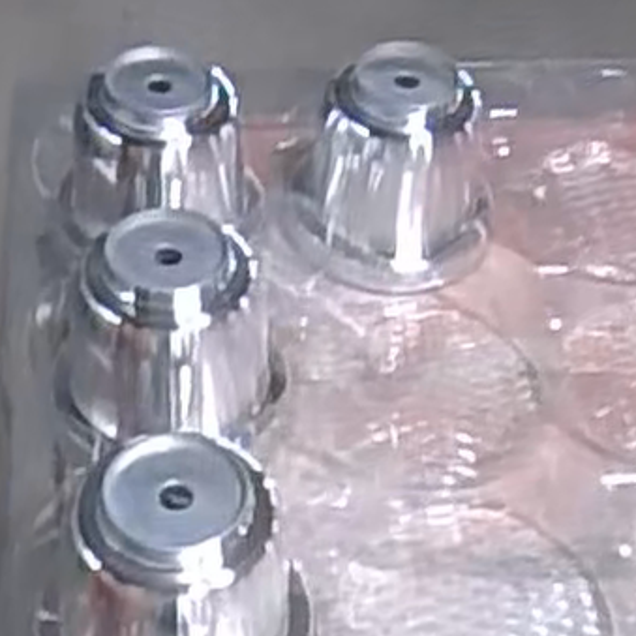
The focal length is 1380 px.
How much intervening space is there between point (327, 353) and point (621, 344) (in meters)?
0.129

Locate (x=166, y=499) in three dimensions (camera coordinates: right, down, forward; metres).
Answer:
(-0.047, 0.056, 0.423)

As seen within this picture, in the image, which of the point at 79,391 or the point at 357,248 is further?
the point at 357,248

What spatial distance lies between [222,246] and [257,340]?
0.139 ft

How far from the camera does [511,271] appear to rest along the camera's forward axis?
2.024ft

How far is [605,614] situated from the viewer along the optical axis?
50.0 centimetres

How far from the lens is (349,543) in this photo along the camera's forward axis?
51.2 cm

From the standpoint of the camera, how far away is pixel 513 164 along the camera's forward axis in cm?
66.2

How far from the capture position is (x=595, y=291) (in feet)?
2.011

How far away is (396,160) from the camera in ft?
1.938

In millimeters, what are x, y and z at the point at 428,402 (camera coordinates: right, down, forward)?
(45, 35, 565)

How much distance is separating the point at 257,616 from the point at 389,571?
3.10 inches

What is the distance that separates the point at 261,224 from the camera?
62.4 cm

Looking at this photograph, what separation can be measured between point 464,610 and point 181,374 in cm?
13.2

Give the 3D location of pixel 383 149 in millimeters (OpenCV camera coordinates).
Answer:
(28, -72, 587)

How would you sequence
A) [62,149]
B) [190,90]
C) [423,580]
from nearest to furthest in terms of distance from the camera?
[423,580] → [190,90] → [62,149]

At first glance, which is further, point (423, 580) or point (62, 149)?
point (62, 149)

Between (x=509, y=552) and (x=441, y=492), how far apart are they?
36 millimetres

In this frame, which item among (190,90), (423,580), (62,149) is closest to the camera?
(423,580)

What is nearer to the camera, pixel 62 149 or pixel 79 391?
pixel 79 391

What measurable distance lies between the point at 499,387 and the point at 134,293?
0.172m

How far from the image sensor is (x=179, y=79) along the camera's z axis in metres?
0.576

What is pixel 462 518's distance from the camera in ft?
1.723
